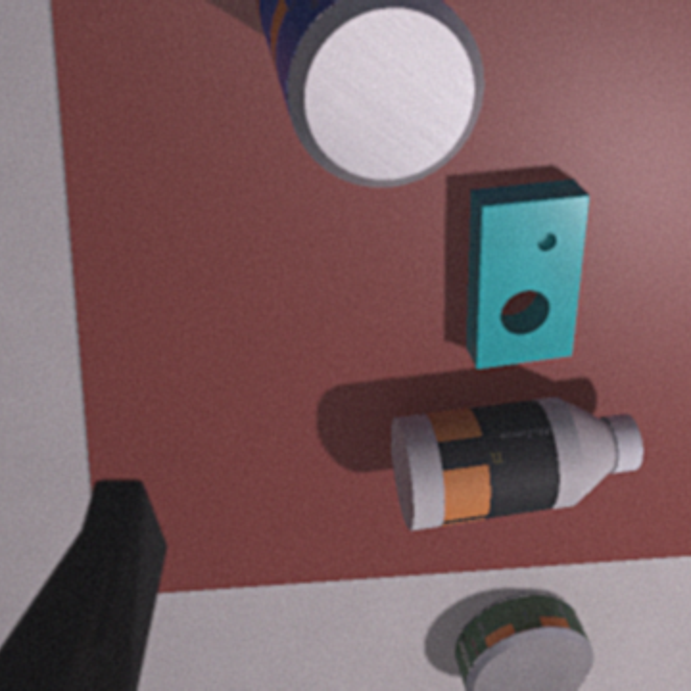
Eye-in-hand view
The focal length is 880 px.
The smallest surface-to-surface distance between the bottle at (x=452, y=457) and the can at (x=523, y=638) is 11.1 cm.
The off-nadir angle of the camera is 34 deg.
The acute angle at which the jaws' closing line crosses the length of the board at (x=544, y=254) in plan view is 90 deg.
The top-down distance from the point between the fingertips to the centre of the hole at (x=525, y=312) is 15.7 cm.
